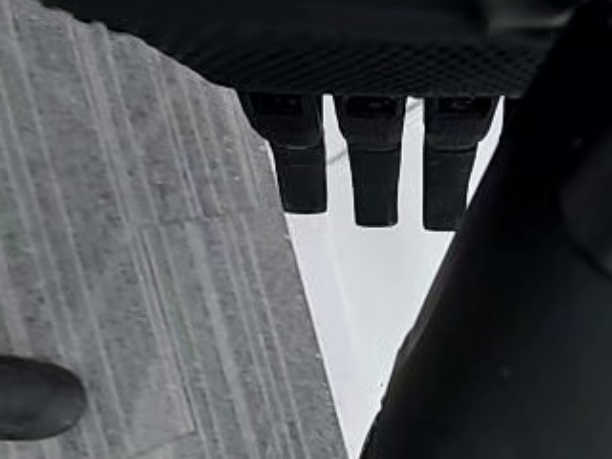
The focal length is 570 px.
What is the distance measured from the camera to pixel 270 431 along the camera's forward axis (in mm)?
652

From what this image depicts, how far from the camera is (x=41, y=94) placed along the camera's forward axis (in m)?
0.63

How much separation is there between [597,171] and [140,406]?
62.6cm

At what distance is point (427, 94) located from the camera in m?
0.09

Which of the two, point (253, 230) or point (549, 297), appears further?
point (253, 230)

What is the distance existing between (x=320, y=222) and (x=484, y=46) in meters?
0.56

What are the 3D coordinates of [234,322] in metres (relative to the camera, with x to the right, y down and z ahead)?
(-0.077, 0.104, 0.661)

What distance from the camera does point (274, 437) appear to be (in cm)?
65.2

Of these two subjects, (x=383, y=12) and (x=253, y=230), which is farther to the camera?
(x=253, y=230)

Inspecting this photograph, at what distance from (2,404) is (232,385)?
0.21 metres

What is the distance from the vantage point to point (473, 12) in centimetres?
5.3

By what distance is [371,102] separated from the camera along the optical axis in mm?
120

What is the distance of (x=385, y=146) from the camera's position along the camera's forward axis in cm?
14.1

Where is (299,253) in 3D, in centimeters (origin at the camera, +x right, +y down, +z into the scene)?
(-0.5, 2.8, 69.1)

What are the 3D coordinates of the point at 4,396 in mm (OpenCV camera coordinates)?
(-262, 149, 557)

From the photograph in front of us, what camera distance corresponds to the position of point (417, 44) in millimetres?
70

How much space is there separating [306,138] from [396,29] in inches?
2.98

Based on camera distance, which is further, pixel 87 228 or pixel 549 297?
pixel 87 228

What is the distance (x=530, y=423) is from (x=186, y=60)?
2.54 inches

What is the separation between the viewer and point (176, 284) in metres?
0.65
